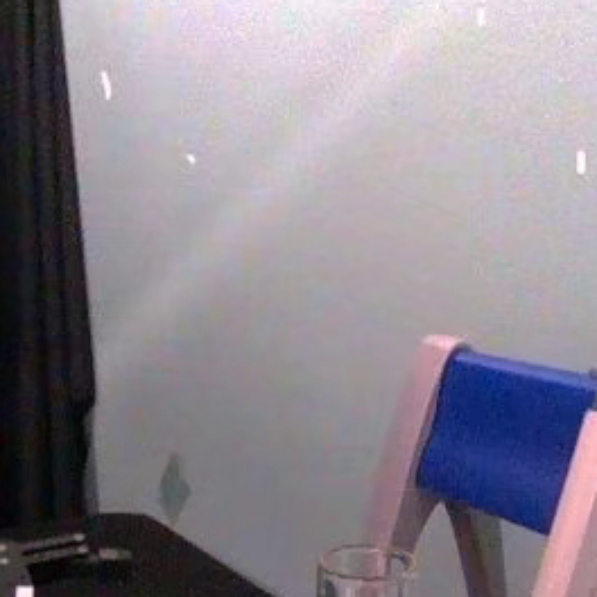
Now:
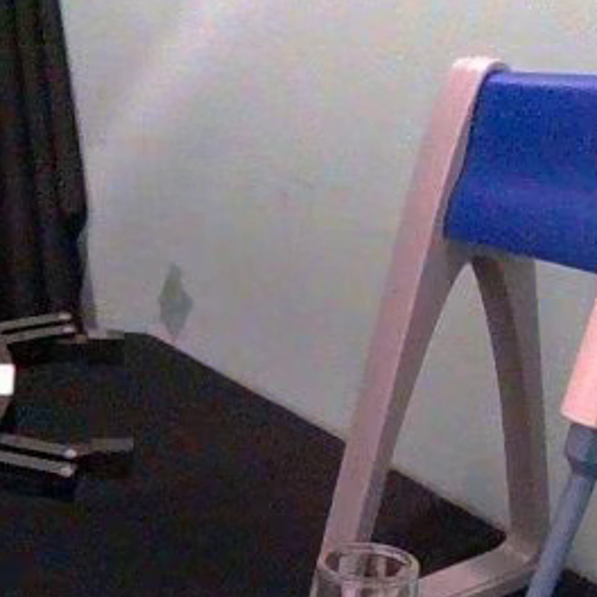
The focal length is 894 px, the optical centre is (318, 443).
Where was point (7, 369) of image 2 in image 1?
[27, 591]
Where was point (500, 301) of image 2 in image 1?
[470, 537]
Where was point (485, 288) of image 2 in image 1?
[456, 524]
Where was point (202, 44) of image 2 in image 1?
[208, 269]
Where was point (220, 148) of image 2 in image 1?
[221, 359]
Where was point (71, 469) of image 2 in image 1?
out of view
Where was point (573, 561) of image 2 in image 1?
out of view
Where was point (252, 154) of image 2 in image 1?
[250, 368]
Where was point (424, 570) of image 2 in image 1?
out of view
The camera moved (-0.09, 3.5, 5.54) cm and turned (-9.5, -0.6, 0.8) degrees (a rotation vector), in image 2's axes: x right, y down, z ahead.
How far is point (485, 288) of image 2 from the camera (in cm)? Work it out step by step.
In image 1: (456, 524)
Lens distortion: small
Without the rotation = (456, 524) rotated by (9.5, 0.6, -0.8) degrees = (466, 373)
Disparity in y = 373 - 288 = 85 px
Pixels from centre = 373 - 443 = -70 px
Depth = (focal length · move down - pixels from centre · move ahead) / disparity = (894 · 3.5 - (-70) · 5.54) / 85 = (3129 - (-387.8)) / 85 = 3516.8 / 85 = 41.4 cm
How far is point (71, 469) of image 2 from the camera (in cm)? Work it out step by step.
In image 1: out of view, so can't triangulate
Estimated depth ≈ 37.0 cm
